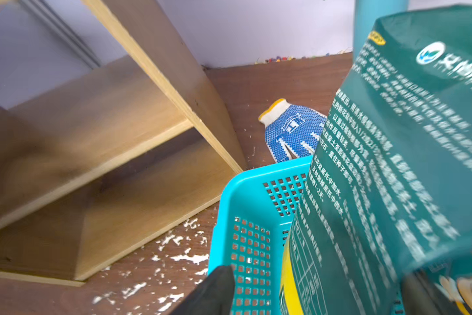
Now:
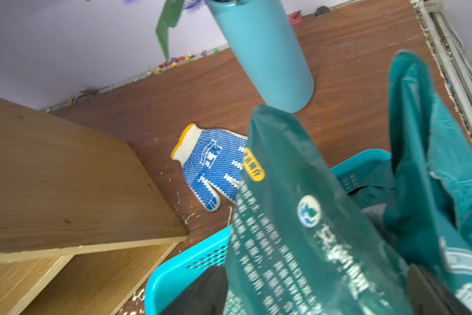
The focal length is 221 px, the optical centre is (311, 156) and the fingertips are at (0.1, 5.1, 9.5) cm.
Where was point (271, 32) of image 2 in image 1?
[396, 9]
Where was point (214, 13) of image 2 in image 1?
out of view
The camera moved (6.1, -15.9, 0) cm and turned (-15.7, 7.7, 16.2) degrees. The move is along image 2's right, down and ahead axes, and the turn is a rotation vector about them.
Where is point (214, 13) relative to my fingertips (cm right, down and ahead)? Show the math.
Same point in image 1: out of view, so can't triangulate
Depth by eye ≈ 22.9 cm
Right of the camera ≈ -10.1 cm
Down from the camera ≈ -13.8 cm
From the fingertips = (right, down, depth) − fingertips = (-10.1, -13.8, 22.9) − (0.1, 5.1, 9.5) = (-10.2, -18.9, 13.4) cm
Would closing now pinch that exact spot? no
